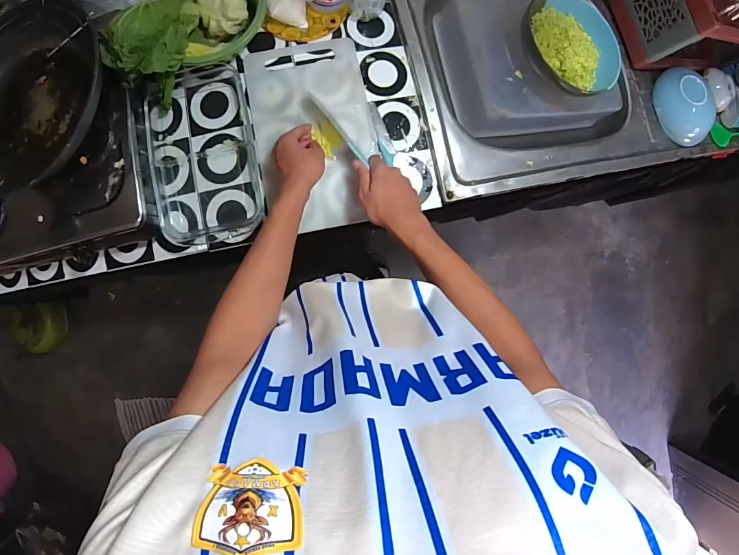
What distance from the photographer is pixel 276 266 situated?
1.632 feet

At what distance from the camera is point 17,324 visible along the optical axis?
1134 millimetres

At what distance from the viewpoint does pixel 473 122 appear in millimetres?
737

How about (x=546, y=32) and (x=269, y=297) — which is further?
(x=546, y=32)

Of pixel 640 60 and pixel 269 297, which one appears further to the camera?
pixel 640 60

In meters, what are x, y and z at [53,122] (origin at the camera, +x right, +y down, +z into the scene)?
(-0.480, -0.225, 0.477)

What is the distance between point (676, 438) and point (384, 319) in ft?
7.980

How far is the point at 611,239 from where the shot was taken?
1687 millimetres

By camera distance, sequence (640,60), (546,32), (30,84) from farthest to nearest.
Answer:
(640,60) → (546,32) → (30,84)

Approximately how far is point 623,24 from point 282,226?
2.859 ft

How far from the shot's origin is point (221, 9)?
56.5 cm

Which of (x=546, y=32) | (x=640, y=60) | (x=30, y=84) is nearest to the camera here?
(x=30, y=84)

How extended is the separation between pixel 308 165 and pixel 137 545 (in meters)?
0.508

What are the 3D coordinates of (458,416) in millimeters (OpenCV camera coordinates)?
(67, 103, 297)

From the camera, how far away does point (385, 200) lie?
59.1cm

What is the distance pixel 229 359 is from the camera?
1.283 feet

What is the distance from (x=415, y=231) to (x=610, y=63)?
53.5 cm

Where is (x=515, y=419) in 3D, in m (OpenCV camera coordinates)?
(0.107, 0.104, 0.283)

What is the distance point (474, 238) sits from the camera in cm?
159.2

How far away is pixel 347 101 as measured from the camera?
2.213 ft

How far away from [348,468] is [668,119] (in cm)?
100.1

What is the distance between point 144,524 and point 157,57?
0.565 metres
